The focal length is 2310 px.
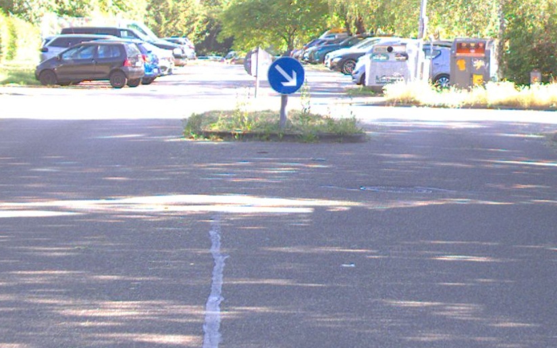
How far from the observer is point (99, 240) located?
1816 centimetres

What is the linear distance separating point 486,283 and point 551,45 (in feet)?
194

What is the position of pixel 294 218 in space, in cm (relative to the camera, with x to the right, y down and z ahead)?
(14, 39, 2042)

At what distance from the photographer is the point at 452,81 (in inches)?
2573

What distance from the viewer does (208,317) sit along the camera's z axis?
1319cm

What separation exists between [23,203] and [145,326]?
385 inches

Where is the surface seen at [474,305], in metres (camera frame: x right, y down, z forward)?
(1.17, 0.78, 13.84)

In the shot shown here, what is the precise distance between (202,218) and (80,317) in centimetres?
736

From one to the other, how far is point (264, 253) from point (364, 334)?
15.2 ft

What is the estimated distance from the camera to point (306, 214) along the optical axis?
20.7 meters

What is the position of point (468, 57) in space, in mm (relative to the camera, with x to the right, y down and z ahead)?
(6042, -3668, 73281)

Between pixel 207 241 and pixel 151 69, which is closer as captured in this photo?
pixel 207 241

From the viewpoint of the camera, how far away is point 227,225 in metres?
19.7

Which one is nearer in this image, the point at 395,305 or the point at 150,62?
the point at 395,305

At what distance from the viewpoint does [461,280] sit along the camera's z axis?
15388 millimetres

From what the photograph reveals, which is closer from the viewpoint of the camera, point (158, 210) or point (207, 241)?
point (207, 241)

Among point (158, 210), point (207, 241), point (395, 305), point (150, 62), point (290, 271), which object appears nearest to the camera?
point (395, 305)

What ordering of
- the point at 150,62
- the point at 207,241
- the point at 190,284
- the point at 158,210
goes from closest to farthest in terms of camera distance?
the point at 190,284 → the point at 207,241 → the point at 158,210 → the point at 150,62

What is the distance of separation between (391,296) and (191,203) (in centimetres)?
794

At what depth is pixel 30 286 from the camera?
48.7 feet

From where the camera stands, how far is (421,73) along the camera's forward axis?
6898 centimetres

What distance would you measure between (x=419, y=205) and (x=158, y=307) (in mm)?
9122

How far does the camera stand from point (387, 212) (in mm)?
21334
